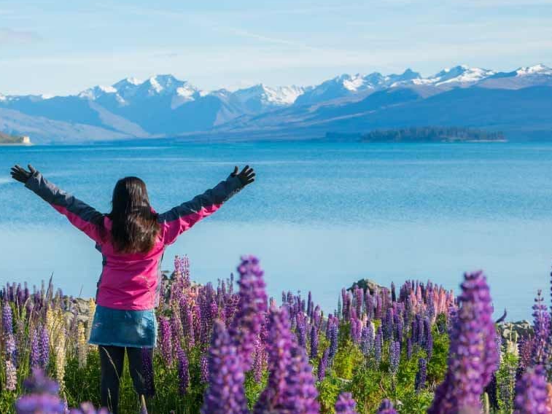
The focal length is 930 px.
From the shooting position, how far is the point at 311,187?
79904mm

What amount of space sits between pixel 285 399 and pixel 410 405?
517 centimetres

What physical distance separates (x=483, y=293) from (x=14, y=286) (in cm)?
1179

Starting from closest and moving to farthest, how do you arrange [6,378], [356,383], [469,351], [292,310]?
[469,351]
[6,378]
[356,383]
[292,310]

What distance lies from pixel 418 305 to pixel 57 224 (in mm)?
35423

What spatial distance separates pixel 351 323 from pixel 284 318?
29.2ft

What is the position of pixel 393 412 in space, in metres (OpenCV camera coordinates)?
(0.47, 0.83, 3.80)

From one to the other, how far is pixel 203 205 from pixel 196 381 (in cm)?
171

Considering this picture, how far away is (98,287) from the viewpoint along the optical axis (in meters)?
8.72

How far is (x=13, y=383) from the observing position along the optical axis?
321 inches

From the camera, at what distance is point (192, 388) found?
877 cm

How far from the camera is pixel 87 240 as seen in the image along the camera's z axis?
132 ft

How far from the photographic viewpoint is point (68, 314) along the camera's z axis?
12.8 meters

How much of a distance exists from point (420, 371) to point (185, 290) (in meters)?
3.08

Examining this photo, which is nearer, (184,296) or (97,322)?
(97,322)

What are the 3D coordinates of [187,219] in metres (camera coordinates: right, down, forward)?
(-0.83, 0.12, 8.76)

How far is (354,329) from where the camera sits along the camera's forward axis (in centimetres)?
1194

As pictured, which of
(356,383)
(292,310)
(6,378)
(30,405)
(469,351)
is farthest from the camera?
(292,310)

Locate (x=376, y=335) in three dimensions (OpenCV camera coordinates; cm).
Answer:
(130, 167, 1221)

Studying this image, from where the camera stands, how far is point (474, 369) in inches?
137

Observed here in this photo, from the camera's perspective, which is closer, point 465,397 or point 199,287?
point 465,397

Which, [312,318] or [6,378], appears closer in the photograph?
[6,378]

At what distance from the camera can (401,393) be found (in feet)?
33.3
